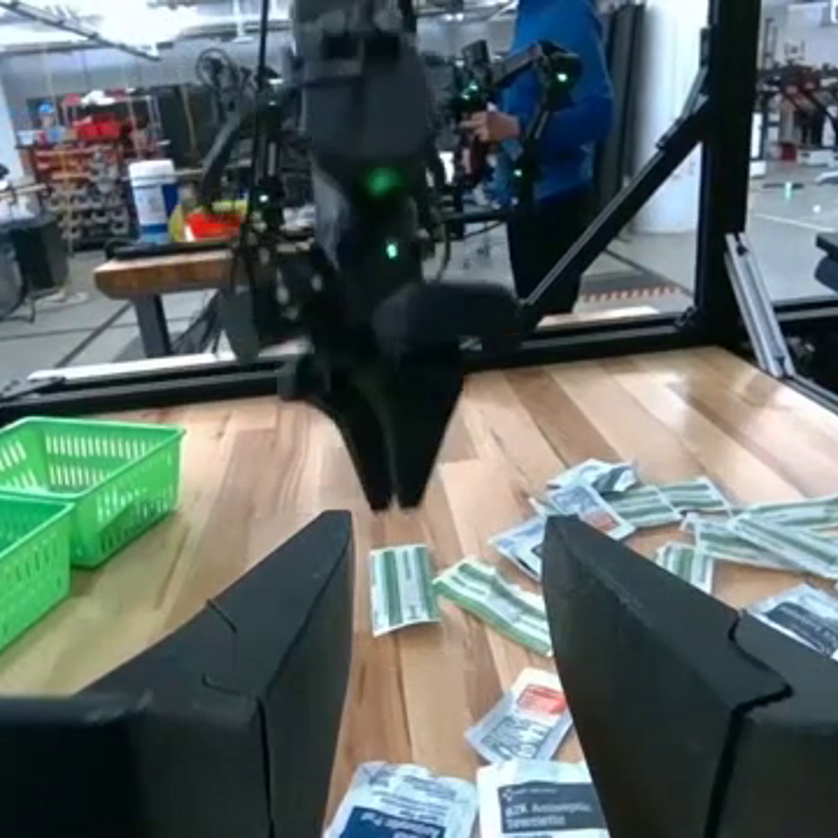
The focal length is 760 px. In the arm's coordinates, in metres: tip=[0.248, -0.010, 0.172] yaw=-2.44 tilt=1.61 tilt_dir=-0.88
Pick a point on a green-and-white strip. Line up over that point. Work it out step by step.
Green-and-white strip: at (401, 597)
Spot straight below the gripper: below the image
Error right in the image ≈ -0.023 m
Error up in the image ≈ 0.272 m
Image right, in the arm's axes = (cos(yaw), sin(yaw)) = (cos(-2.44), sin(-2.44)) = (-0.764, -0.645)
Image up, in the arm's axes = (-sin(yaw), cos(yaw)) = (0.645, -0.764)
Move = error right · image right + error up · image up = -0.023 · (-0.764, -0.645) + 0.272 · (0.645, -0.764) = (0.193, -0.193) m
New position = tip + move = (0.248, -0.010) + (0.193, -0.193) = (0.441, -0.203) m
Distance to move = √(0.193² + (-0.193)²) = 0.273 m
Already lined up (within 0.02 m)? 0.273 ≥ 0.02, so no
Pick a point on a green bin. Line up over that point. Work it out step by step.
Green bin: at (133, 473)
Spot straight below the gripper: below the image
Error right in the image ≈ -0.193 m
Error up in the image ≈ 0.362 m
Image right, in the arm's axes = (cos(yaw), sin(yaw)) = (cos(-2.44), sin(-2.44)) = (-0.764, -0.645)
Image up, in the arm's axes = (-sin(yaw), cos(yaw)) = (0.645, -0.764)
Move = error right · image right + error up · image up = -0.193 · (-0.764, -0.645) + 0.362 · (0.645, -0.764) = (0.381, -0.152) m
New position = tip + move = (0.248, -0.010) + (0.381, -0.152) = (0.629, -0.162) m
Distance to move = √(0.381² + (-0.152)²) = 0.410 m
Already lined up (within 0.02 m)? 0.410 ≥ 0.02, so no
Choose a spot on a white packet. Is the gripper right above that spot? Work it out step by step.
White packet: at (401, 801)
Spot straight below the gripper: below the image
Error right in the image ≈ -0.025 m
Error up in the image ≈ 0.135 m
Image right, in the arm's axes = (cos(yaw), sin(yaw)) = (cos(-2.44), sin(-2.44)) = (-0.764, -0.645)
Image up, in the arm's axes = (-sin(yaw), cos(yaw)) = (0.645, -0.764)
Move = error right · image right + error up · image up = -0.025 · (-0.764, -0.645) + 0.135 · (0.645, -0.764) = (0.106, -0.087) m
New position = tip + move = (0.248, -0.010) + (0.106, -0.087) = (0.354, -0.097) m
Distance to move = √(0.106² + (-0.087)²) = 0.137 m
Lined up (within 0.02 m)? 0.137 ≥ 0.02, so no
